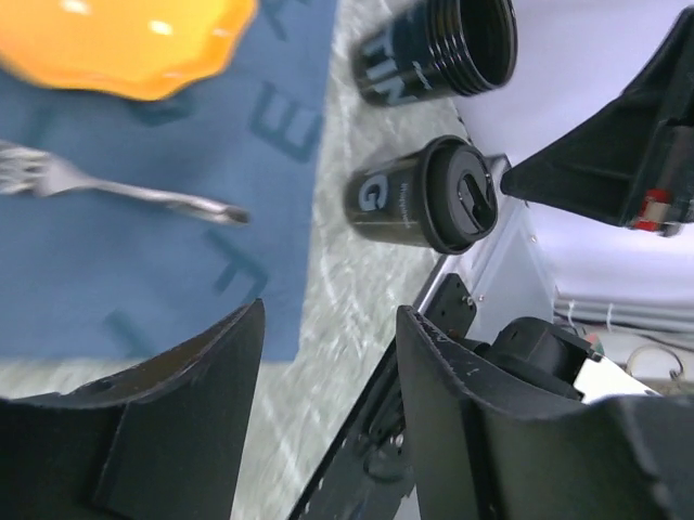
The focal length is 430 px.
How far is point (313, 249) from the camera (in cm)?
34.9
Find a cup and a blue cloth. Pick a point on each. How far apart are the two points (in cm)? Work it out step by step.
Cup: at (429, 197), depth ~ 29.3 cm
Blue cloth: at (112, 276), depth ~ 23.8 cm
Gap across the image ~ 19.7 cm
Depth gap = 29.3 - 23.8 = 5.5 cm
Distance = sqrt(gap across the image**2 + depth gap**2) = sqrt(19.7**2 + 5.5**2) = 20.5 cm
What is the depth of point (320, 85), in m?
0.344
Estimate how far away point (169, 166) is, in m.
0.263
